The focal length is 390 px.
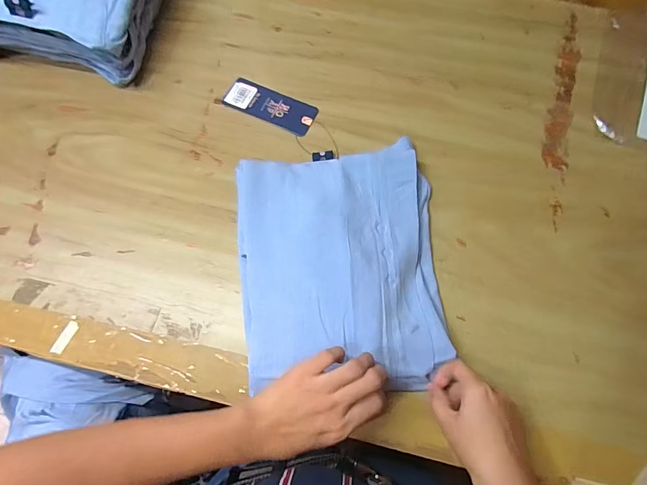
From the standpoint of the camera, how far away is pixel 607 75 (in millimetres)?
502

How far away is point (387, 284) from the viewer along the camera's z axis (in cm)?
38.1

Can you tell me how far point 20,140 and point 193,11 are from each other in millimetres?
288

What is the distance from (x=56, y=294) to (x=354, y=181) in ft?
1.146

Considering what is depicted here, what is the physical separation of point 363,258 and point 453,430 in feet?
0.556

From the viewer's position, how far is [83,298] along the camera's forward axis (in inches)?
16.65

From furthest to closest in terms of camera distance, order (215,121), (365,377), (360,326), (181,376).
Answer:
(215,121), (181,376), (360,326), (365,377)

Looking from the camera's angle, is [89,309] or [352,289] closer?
[352,289]

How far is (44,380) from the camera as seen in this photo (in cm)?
46.0

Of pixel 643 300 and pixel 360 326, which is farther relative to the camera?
pixel 643 300

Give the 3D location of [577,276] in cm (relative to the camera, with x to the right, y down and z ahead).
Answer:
(27.3, 3.7, 41.6)

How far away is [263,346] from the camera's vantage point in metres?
0.365

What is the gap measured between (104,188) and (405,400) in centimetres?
42.2

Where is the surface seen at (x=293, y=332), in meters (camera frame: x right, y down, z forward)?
(-0.028, 0.084, 0.362)

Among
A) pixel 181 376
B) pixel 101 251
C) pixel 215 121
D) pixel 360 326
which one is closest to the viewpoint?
pixel 360 326

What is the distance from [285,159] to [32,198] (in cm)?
30.4

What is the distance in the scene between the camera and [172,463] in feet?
0.904

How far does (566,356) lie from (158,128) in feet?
1.766

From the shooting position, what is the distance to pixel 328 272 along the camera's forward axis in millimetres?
378

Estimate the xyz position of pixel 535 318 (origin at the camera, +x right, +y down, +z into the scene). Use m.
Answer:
(0.219, 0.079, 0.400)

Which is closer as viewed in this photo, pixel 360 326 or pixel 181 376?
pixel 360 326

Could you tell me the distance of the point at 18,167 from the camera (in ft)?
1.570

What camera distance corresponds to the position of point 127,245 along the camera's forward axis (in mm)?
443
